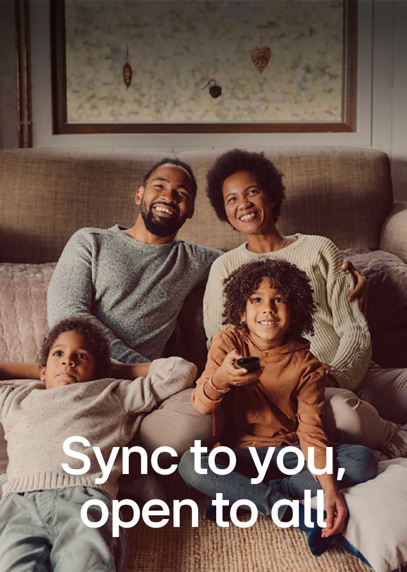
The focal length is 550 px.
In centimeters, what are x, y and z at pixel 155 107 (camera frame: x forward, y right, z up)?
(214, -19, 69)

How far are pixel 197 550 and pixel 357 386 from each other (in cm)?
56

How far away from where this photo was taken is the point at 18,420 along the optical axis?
42.8 inches

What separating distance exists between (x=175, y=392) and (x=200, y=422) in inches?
4.0

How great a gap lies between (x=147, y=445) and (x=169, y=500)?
0.12 m

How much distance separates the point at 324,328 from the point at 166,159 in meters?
0.69

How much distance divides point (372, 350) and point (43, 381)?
0.87 metres

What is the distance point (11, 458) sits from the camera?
1040 millimetres

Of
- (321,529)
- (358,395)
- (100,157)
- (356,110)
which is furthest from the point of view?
(356,110)

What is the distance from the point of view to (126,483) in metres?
1.11

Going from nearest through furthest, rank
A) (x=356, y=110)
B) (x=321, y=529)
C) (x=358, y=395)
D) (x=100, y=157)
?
(x=321, y=529) → (x=358, y=395) → (x=100, y=157) → (x=356, y=110)

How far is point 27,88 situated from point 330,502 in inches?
73.2

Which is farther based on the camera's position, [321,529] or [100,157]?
[100,157]

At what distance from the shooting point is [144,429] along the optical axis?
1.13 m

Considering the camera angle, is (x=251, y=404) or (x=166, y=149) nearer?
(x=251, y=404)

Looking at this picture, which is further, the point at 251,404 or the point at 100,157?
the point at 100,157

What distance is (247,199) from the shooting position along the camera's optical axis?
1435 mm

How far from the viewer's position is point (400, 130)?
2199 millimetres

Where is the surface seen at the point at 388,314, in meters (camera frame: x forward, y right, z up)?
(1.51, 0.51, -0.08)

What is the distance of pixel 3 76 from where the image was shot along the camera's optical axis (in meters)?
2.13

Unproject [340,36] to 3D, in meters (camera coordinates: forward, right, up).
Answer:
(2.12, 0.53, 0.96)

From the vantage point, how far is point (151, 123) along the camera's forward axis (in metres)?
2.14

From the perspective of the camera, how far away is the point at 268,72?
2131 mm
